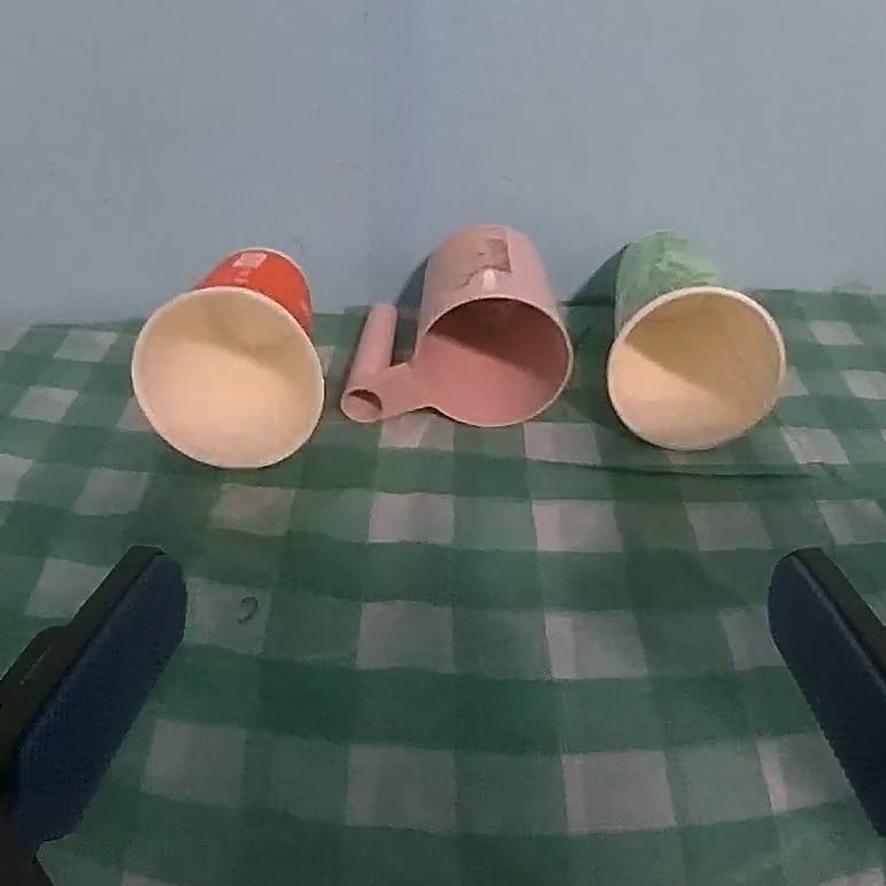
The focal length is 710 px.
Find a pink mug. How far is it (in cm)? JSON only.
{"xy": [493, 355], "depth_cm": 37.3}
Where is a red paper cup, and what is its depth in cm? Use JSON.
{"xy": [225, 361], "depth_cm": 32.4}
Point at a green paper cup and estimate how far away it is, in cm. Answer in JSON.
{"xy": [698, 355], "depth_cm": 35.3}
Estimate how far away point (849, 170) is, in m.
0.431
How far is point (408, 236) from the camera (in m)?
0.423
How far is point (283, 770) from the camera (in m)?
0.194
